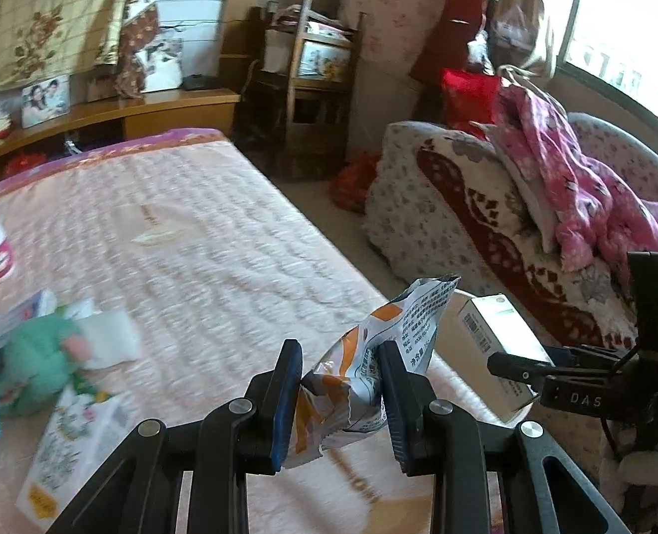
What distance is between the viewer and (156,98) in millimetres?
1087

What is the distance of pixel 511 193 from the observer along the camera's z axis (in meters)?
0.669

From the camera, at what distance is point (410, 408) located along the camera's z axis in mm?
76

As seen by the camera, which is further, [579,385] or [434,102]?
[434,102]

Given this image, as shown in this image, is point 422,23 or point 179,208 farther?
point 422,23

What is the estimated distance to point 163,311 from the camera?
10.02 inches

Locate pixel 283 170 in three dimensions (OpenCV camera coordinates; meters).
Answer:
(-0.221, -0.464, 1.419)

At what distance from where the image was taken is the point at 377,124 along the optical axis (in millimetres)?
1518

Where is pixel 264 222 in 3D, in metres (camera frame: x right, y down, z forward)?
(-0.083, -0.058, 0.392)

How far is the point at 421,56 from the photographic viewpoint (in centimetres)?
128.8

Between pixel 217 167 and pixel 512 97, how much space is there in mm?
722

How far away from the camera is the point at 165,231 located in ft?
1.115

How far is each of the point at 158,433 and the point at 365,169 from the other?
1.352m

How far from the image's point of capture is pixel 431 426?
0.225 feet

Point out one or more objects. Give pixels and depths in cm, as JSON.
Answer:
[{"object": "crumpled snack wrapper", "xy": [374, 345], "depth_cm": 11.7}, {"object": "pink quilted bed", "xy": [204, 230], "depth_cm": 35.6}]

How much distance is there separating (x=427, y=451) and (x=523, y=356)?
19.0 cm

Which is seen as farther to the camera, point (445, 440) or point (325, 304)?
point (325, 304)

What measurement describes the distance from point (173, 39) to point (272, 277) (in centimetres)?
156.4
